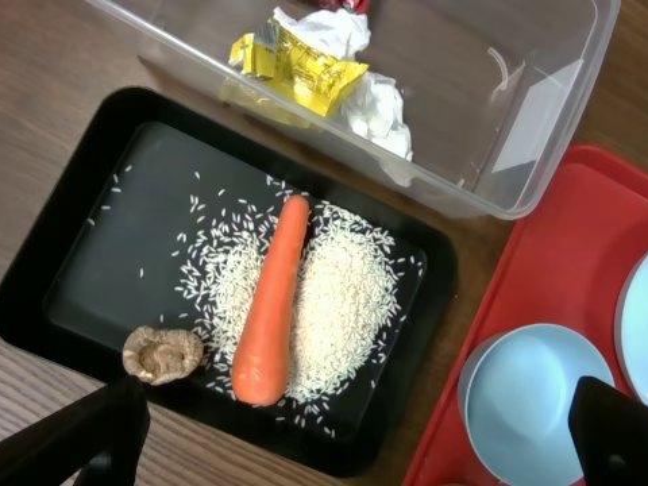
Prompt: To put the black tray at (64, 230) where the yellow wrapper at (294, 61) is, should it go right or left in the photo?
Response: right

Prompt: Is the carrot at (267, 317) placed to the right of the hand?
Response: no

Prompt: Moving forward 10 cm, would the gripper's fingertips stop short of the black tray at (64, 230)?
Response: yes

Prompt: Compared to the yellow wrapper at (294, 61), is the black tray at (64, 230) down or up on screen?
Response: down

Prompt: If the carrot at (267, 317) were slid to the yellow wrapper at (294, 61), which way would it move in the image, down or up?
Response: up

